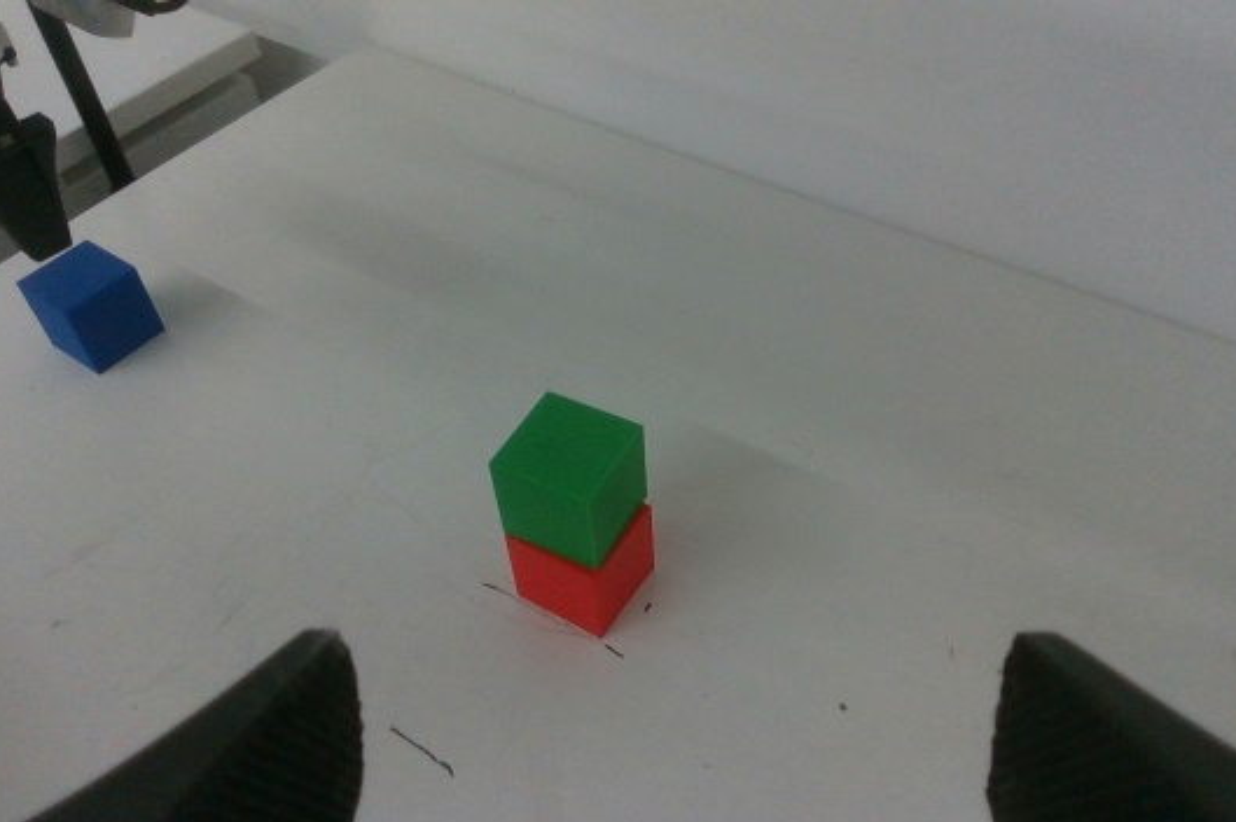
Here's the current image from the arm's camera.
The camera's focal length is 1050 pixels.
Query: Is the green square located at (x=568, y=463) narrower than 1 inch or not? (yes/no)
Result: No
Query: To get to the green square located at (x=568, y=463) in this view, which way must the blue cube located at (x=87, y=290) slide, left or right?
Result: Right
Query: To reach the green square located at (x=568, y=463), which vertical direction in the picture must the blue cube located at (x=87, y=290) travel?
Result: Down
